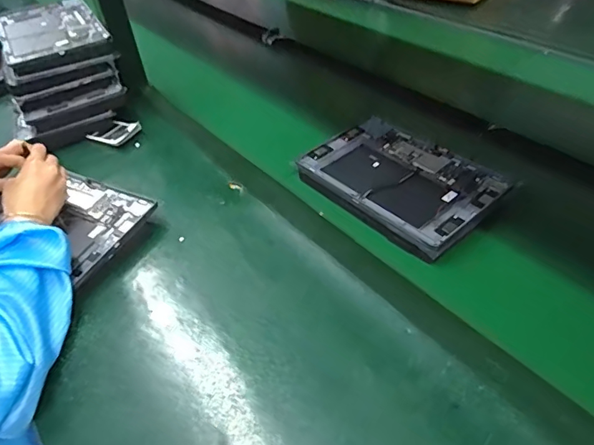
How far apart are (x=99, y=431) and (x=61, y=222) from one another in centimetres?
29.9

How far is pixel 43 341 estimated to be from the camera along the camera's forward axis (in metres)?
0.48

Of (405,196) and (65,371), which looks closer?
(65,371)

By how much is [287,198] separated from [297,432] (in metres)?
0.33

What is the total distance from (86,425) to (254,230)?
29.3cm

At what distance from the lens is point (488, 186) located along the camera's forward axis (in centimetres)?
61.2

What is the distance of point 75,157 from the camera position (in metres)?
0.80

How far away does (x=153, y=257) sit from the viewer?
0.60 metres

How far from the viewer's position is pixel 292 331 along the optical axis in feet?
1.63

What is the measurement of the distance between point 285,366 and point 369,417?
0.10m

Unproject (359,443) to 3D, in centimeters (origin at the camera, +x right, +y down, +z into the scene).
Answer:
(5.5, 19.2, 40.3)

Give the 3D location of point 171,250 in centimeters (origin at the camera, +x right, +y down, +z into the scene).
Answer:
(-16.3, 3.6, 60.7)

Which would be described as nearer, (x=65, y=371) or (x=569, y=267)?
(x=65, y=371)

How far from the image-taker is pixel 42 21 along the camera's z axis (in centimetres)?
90.2

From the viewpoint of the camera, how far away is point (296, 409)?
0.44m

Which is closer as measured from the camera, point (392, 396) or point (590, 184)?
point (392, 396)

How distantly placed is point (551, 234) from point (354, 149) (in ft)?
1.01

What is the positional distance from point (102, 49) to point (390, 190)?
0.57m

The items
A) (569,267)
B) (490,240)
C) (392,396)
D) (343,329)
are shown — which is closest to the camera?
(392,396)

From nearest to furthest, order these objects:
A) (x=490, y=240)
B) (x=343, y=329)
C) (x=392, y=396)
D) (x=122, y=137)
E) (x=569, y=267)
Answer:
1. (x=392, y=396)
2. (x=343, y=329)
3. (x=490, y=240)
4. (x=569, y=267)
5. (x=122, y=137)

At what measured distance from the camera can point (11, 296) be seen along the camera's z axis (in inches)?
18.80

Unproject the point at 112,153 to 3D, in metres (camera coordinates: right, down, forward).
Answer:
(-0.315, -0.118, 0.805)

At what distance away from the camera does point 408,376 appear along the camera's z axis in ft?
1.42
